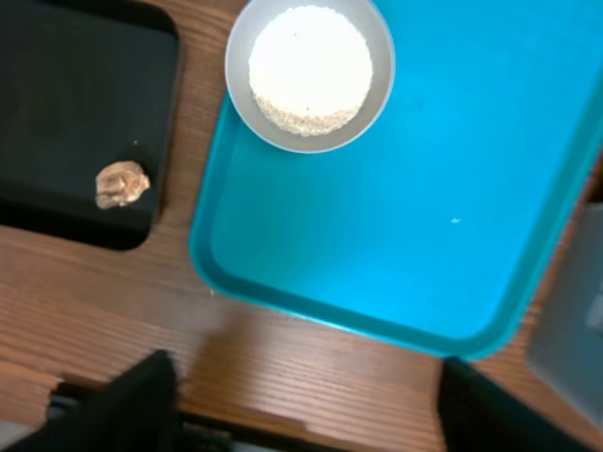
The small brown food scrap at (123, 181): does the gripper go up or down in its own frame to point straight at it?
down

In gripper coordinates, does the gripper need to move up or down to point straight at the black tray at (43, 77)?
up

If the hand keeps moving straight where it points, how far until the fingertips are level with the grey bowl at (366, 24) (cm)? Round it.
roughly 26 centimetres

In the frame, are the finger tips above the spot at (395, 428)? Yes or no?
yes

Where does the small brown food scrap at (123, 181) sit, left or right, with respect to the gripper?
left

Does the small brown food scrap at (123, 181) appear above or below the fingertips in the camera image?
above

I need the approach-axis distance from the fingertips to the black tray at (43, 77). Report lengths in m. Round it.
roughly 0.28 metres

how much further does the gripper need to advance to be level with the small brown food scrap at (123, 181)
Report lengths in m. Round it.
roughly 0.25 metres

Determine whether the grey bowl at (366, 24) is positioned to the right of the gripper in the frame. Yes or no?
yes

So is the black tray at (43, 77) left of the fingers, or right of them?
left

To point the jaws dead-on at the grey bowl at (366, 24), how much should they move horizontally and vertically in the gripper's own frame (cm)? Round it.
4 centimetres right, 7 centimetres up

